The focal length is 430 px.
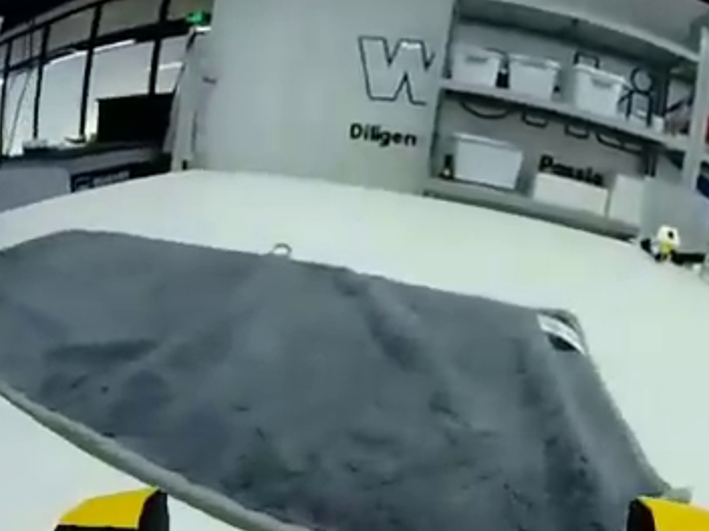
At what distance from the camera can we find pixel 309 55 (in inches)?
106.13

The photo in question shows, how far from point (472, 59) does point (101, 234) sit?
218.0 centimetres

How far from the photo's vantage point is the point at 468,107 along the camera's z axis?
102.01 inches

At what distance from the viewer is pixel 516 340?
0.34 metres

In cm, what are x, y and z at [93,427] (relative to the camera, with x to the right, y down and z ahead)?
(-14.6, 8.4, 19.1)

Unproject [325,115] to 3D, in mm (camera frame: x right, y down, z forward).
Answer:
(-209, -1033, 2814)

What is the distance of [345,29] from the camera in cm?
262.1

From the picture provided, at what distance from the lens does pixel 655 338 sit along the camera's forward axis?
1.321 ft

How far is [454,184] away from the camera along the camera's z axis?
7.496 ft

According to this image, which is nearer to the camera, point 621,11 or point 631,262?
point 631,262

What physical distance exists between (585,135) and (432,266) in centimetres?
252.2

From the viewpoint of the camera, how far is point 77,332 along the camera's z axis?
0.920 ft

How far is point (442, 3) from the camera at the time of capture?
8.044 ft

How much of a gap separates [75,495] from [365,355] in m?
0.21

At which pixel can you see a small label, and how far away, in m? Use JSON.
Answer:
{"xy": [560, 334], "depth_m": 0.353}

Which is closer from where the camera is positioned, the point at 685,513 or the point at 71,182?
the point at 685,513

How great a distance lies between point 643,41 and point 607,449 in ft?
8.37

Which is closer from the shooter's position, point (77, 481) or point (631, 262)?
point (77, 481)
